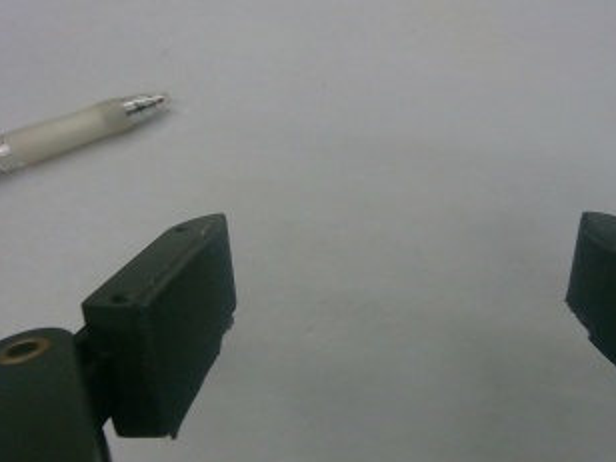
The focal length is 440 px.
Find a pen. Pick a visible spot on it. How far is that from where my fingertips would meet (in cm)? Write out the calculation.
Where the fingertips would meet: at (405, 265), depth ≈ 11.2 cm
Pen: at (31, 145), depth ≈ 14.8 cm
Forward = object depth − fingertip depth = 14.8 − 11.2 = 3.6 cm
Right of the fingertips ≈ -12.6 cm
Down from the fingertips ≈ -3.9 cm
Distance = √(forward² + right² + down²) = √(3.6² + (-12.6)² + (-3.9)²) = 13.7 cm
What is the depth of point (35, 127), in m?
0.15
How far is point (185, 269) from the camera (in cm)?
7.6
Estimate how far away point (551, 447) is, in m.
0.11
